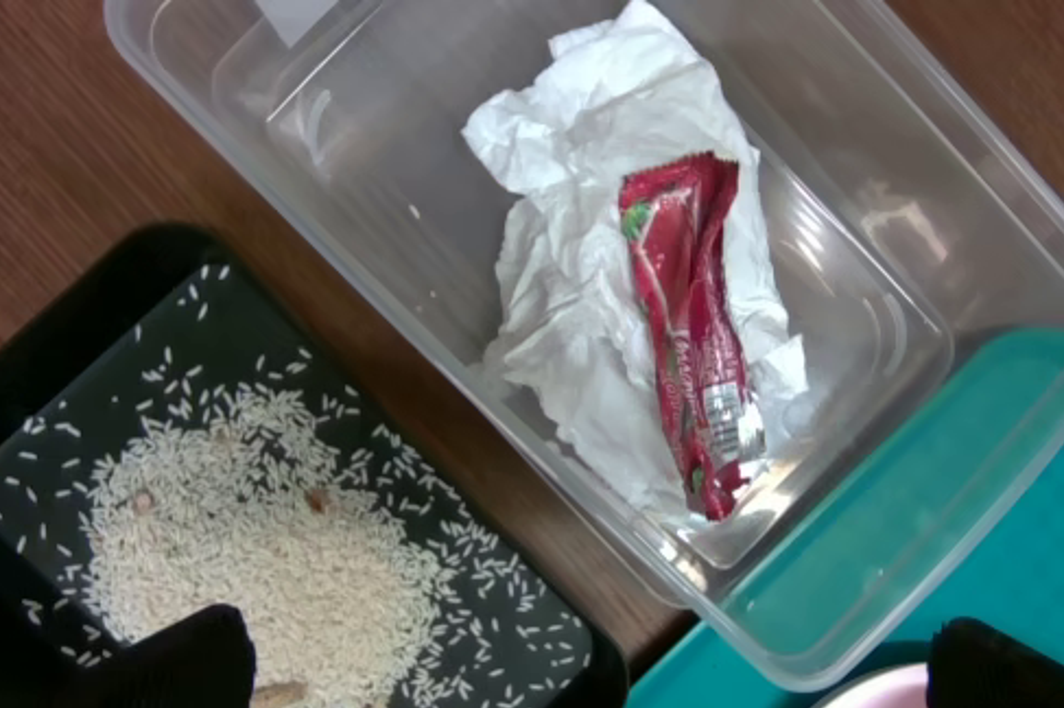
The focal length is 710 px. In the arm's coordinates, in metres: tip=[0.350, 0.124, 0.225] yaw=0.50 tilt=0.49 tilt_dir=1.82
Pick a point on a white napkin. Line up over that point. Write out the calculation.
White napkin: at (623, 110)
Spot straight below the gripper: (524, 475)
Gap right in the image ≈ 0.036 m
Gap up in the image ≈ 0.153 m
Image right, in the arm's axes = (cos(yaw), sin(yaw)) = (cos(0.50), sin(0.50)) = (0.878, 0.479)
Image up, in the arm's axes = (-sin(yaw), cos(yaw)) = (-0.479, 0.878)
Move = gap right × image right + gap up × image up = 0.036 × (0.878, 0.479) + 0.153 × (-0.479, 0.878) = (-0.042, 0.152) m
Target = tip + move = (0.350, 0.124) + (-0.042, 0.152) = (0.308, 0.276) m
Distance to move = √((-0.042)² + 0.152²) = 0.158 m
Lined up before the move (within 0.02 m)? 0.158 ≥ 0.02, so no
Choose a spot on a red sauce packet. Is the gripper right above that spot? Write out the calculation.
Red sauce packet: at (676, 195)
Spot straight below the gripper: (524, 475)
Gap right in the image ≈ 0.054 m
Gap up in the image ≈ 0.113 m
Image right, in the arm's axes = (cos(yaw), sin(yaw)) = (cos(0.50), sin(0.50)) = (0.878, 0.479)
Image up, in the arm's axes = (-sin(yaw), cos(yaw)) = (-0.479, 0.878)
Move = gap right × image right + gap up × image up = 0.054 × (0.878, 0.479) + 0.113 × (-0.479, 0.878) = (-0.007, 0.125) m
Target = tip + move = (0.350, 0.124) + (-0.007, 0.125) = (0.343, 0.249) m
Distance to move = √((-0.007)² + 0.125²) = 0.125 m
Lined up (within 0.02 m)? 0.125 ≥ 0.02, so no
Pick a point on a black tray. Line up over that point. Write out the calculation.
Black tray: at (55, 414)
Spot straight below the gripper: (524, 475)
Gap right in the image ≈ -0.199 m
Gap up in the image ≈ 0.026 m
Image right, in the arm's axes = (cos(yaw), sin(yaw)) = (cos(0.50), sin(0.50)) = (0.878, 0.479)
Image up, in the arm's axes = (-sin(yaw), cos(yaw)) = (-0.479, 0.878)
Move = gap right × image right + gap up × image up = -0.199 × (0.878, 0.479) + 0.026 × (-0.479, 0.878) = (-0.187, -0.072) m
Target = tip + move = (0.350, 0.124) + (-0.187, -0.072) = (0.163, 0.052) m
Distance to move = √((-0.187)² + (-0.072)²) = 0.200 m
Lined up before the move (within 0.02 m)? 0.200 ≥ 0.02, so no
